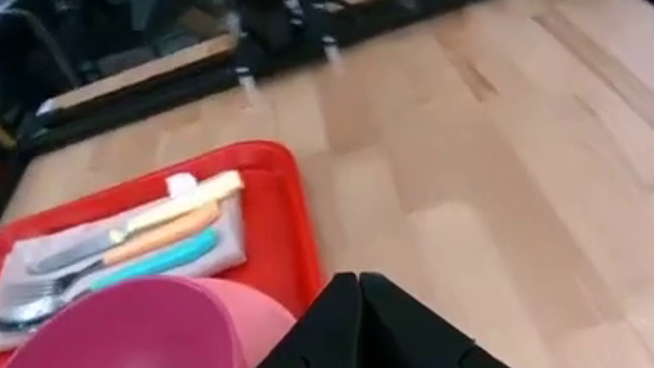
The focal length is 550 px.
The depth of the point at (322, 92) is 0.606 meters.
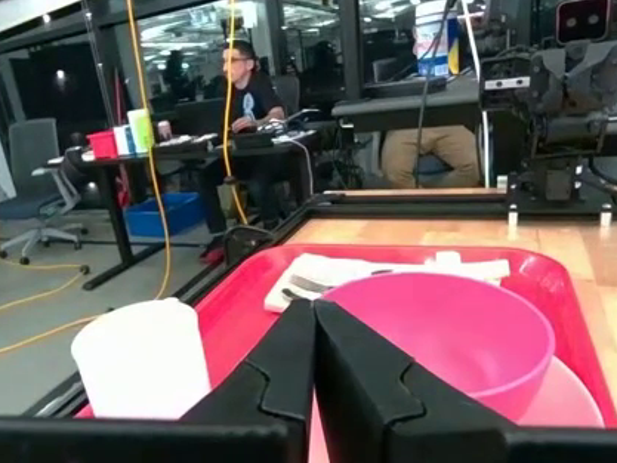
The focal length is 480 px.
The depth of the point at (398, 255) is 0.595 meters.
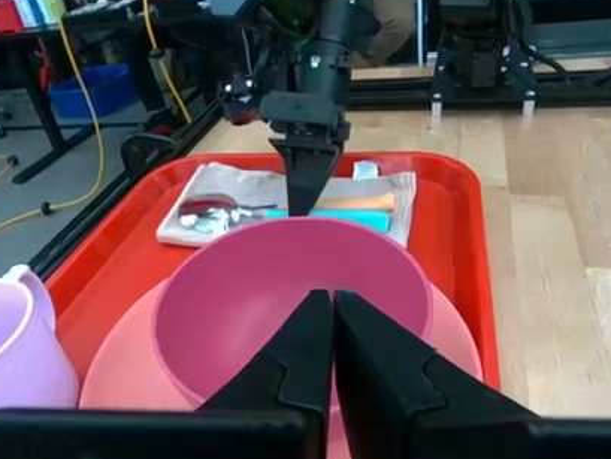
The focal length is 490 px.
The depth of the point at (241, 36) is 0.391 meters.
